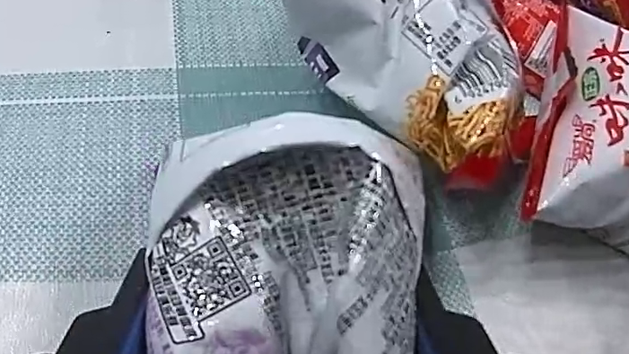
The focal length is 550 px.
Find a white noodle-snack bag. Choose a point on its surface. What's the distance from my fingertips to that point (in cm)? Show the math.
Where the fingertips would meet: pixel (278, 268), depth ~ 13.1 cm
White noodle-snack bag: pixel (285, 226), depth ~ 11.4 cm
Ahead = object depth - fingertip depth = 11.4 - 13.1 = -1.7 cm
Right of the fingertips ~ 0.2 cm
Down from the fingertips ~ -1.3 cm
Straight-line distance = sqrt(ahead**2 + right**2 + down**2) = sqrt((-1.7)**2 + 0.2**2 + (-1.3)**2) = 2.1 cm
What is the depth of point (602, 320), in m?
0.17
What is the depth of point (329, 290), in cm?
10.9
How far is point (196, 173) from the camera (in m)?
0.12
